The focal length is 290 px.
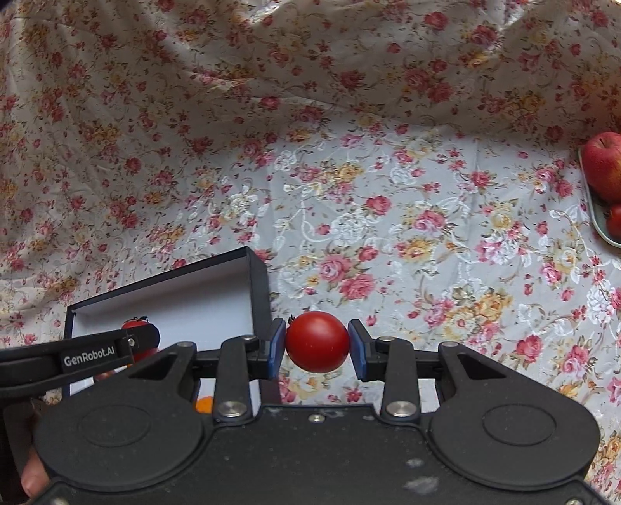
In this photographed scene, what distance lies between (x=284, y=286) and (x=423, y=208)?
0.147m

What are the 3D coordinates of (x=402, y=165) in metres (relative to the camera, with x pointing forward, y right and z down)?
(0.286, 0.088, -0.094)

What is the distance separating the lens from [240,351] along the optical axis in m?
0.083

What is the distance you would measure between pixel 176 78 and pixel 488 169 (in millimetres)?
393

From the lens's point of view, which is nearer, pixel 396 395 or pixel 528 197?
pixel 396 395

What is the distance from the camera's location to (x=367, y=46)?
257 mm

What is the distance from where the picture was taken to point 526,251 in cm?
20.6

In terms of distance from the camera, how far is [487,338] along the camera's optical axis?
0.187 m

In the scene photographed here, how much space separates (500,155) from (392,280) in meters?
0.190

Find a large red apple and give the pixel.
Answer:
(604, 167)

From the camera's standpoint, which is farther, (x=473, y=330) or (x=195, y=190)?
(x=195, y=190)

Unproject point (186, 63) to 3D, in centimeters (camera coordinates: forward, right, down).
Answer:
(27.4, -16.4, -23.7)

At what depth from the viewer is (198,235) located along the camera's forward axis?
328 mm

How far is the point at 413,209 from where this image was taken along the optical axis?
0.848 feet

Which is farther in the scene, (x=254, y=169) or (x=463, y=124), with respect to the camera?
(x=254, y=169)

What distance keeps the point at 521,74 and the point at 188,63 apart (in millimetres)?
383

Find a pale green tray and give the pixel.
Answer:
(598,222)

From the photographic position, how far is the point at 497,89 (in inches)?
8.92

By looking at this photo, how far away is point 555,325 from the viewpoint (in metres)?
0.170
